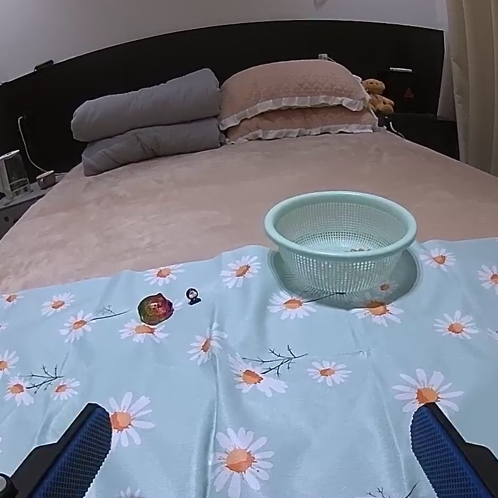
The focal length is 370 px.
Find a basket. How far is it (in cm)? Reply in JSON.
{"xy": [343, 241], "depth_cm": 58.7}
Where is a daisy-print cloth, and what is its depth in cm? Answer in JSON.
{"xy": [261, 406], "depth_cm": 33.2}
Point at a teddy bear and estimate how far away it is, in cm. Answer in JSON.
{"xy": [380, 105], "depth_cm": 166.4}
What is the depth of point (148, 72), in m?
1.575
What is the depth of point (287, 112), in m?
1.462
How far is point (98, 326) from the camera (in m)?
0.466
